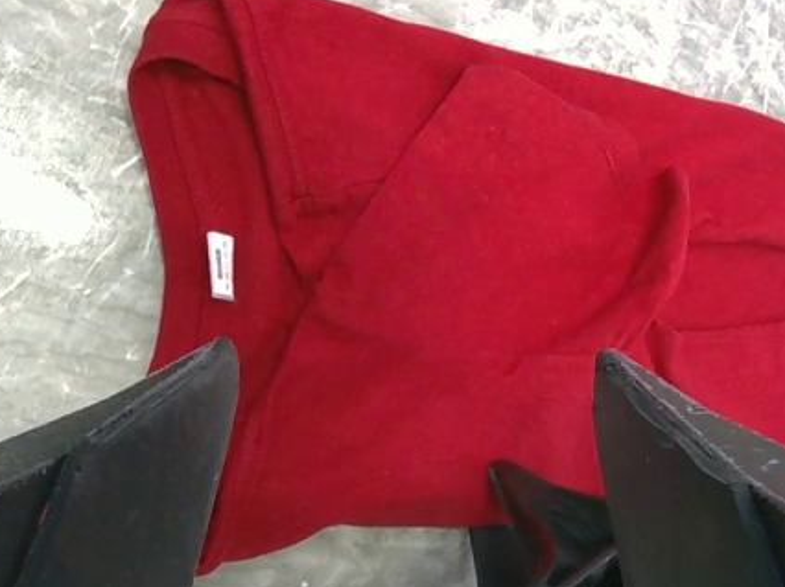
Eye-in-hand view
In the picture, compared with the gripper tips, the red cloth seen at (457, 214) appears higher.
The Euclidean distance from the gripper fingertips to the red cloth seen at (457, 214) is 0.213 m.
